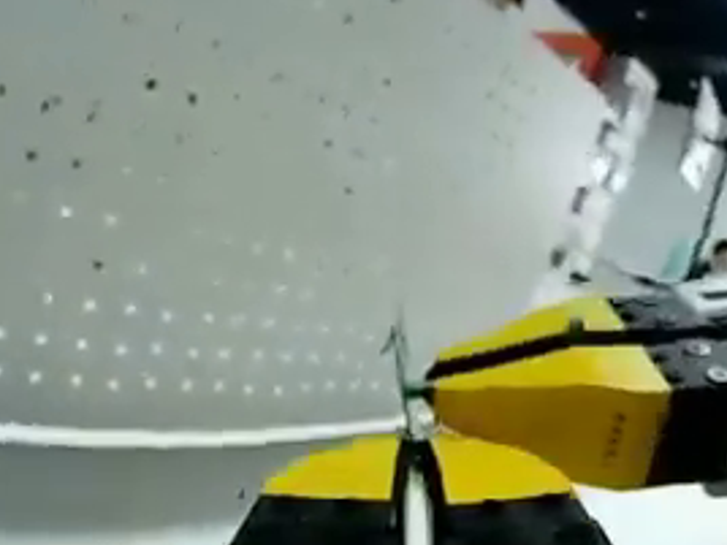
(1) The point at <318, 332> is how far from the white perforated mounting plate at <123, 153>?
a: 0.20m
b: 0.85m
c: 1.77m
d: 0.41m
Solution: a
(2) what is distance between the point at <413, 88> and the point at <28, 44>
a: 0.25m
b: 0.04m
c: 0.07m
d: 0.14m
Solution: a
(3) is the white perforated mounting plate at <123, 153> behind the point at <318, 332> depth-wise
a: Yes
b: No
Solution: b
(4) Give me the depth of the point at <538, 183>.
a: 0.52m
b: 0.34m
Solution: a
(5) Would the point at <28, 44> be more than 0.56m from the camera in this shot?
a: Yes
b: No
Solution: b
